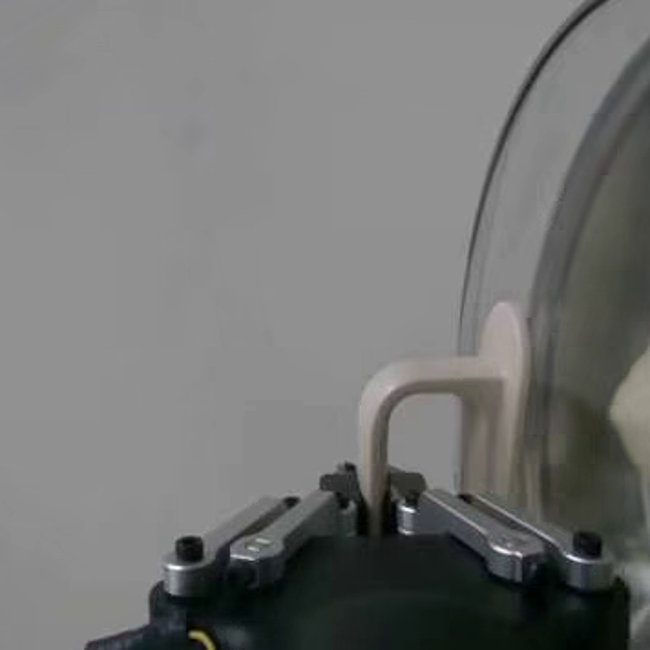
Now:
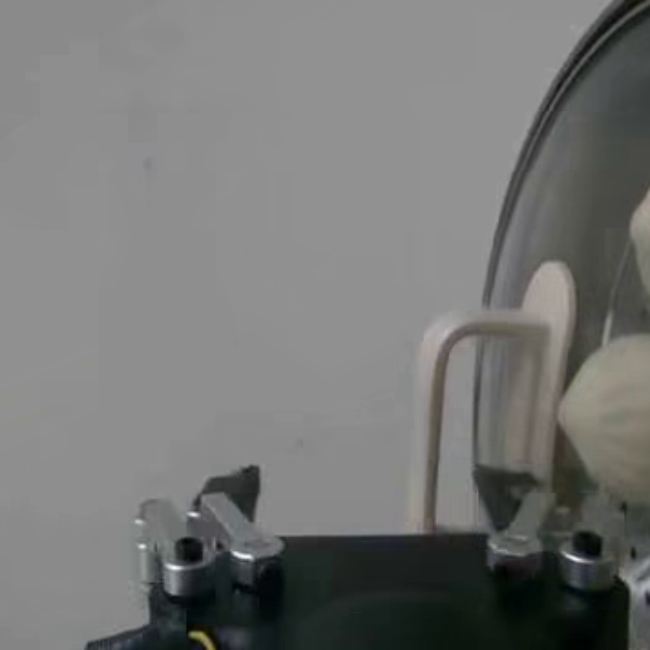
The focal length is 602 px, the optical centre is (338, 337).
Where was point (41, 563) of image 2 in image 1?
[77, 530]
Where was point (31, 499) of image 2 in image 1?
[69, 468]
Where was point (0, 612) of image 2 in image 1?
[37, 576]
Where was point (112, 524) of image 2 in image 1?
[146, 496]
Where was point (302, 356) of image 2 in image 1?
[339, 337]
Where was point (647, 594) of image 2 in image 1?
out of view
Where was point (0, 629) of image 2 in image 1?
[37, 591]
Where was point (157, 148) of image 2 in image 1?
[200, 122]
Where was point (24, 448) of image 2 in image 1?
[62, 418]
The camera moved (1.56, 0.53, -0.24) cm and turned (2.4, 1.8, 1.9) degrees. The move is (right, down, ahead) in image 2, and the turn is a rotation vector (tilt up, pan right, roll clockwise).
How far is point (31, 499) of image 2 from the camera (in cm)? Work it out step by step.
Match in image 1: (69, 468)
Lens distortion: small
Corrected for the turn = (69, 468) rotated by (-2.4, -1.8, -1.9) degrees = (48, 506)
Disparity in x = 48 - 31 = 17 px
Pixels from centre = 48 - 338 = -290 px
Depth = (focal length · move right - pixels from centre · move ahead) / disparity = (602 · 1.56 - (-290) · (-0.24)) / 17 = (939.12 - 69.6) / 17 = 869.52 / 17 = 51.1 cm
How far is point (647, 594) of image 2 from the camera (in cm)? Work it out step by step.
Match in image 1: out of view, so can't triangulate
Depth by eye ≈ 29.2 cm
